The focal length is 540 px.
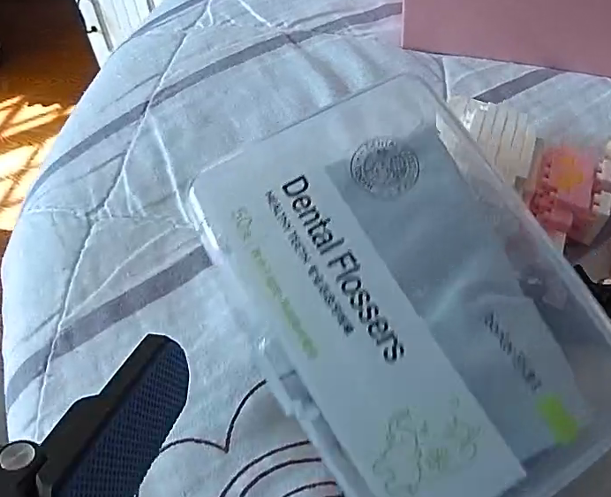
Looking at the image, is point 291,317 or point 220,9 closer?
point 291,317

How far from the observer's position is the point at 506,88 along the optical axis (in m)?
0.177

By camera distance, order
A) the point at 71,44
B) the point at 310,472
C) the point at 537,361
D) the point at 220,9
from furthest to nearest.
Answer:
the point at 71,44
the point at 220,9
the point at 310,472
the point at 537,361

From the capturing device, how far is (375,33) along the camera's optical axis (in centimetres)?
20.0

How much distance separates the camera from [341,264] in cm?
9.2

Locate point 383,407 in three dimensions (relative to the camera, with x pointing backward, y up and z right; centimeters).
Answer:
(-8.5, -2.6, 1.2)

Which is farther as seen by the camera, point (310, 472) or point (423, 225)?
point (310, 472)

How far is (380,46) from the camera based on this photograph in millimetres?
194

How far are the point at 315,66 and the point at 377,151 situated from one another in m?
0.101

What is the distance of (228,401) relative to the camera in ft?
0.411

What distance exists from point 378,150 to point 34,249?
0.119 m

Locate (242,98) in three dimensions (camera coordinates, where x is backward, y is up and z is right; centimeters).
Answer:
(-18.2, 5.1, -2.3)

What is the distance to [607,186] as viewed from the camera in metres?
0.130

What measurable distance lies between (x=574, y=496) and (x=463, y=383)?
0.050 metres

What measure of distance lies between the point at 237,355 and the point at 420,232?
0.199 ft

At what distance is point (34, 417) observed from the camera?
5.09 inches

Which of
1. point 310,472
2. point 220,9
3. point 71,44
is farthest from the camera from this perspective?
point 71,44

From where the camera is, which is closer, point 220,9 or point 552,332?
point 552,332

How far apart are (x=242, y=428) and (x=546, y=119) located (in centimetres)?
13.6

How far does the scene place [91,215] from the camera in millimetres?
162

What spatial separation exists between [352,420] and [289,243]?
31 mm

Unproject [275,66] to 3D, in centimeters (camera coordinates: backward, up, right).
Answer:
(-19.0, 6.5, -1.2)

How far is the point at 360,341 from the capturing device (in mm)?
88
